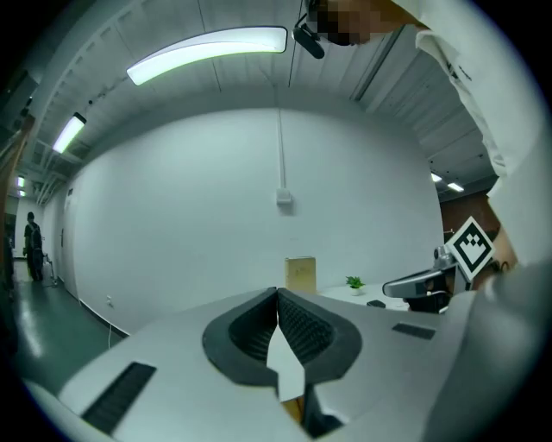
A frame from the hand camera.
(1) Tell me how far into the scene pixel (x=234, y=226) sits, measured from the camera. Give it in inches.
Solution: 31
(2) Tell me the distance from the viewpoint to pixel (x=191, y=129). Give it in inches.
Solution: 35
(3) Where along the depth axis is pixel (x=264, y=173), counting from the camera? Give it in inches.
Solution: 33
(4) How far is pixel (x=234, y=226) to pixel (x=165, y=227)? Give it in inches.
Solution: 21
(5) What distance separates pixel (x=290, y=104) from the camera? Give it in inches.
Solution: 38
